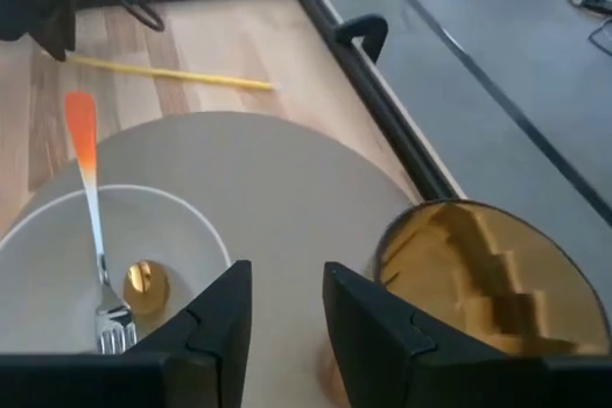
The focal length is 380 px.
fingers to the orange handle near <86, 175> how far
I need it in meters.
I estimate 0.19 meters.

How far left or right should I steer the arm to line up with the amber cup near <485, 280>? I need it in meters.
Roughly 0.10 meters right.

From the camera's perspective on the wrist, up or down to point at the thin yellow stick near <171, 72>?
Up, in its own frame.

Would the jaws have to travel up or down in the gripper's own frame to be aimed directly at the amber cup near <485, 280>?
The gripper should go down.

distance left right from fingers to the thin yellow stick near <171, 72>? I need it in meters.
0.10 meters left.

